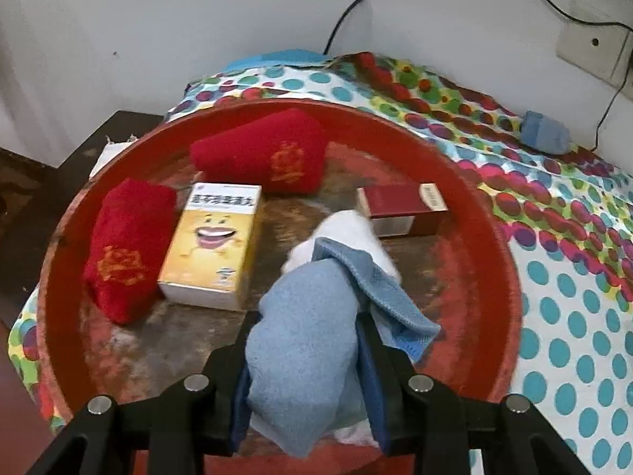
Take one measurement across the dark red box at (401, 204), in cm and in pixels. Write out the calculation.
Physical span ~ 3.9 cm
Edge pixels: (400, 183), (403, 236)
Apparent span = sqrt((403 - 400)**2 + (236 - 183)**2) = 53 px
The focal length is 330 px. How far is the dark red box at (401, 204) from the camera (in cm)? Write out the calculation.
Distance = focal length * physical span / apparent span = 330 * 3.9 / 53 = 24.3 cm
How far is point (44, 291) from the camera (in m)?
0.162
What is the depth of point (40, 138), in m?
0.903
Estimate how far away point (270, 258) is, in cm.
23.1
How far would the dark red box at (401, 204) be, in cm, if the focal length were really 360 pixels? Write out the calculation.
Distance = focal length * physical span / apparent span = 360 * 3.9 / 53 = 26.5 cm
